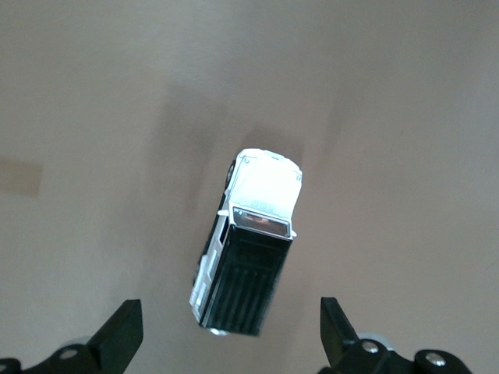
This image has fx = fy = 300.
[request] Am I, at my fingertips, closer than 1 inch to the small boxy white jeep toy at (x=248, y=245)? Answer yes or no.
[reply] No.
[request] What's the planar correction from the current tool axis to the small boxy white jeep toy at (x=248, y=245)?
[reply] 0.8 cm to the right, then 2.7 cm up.
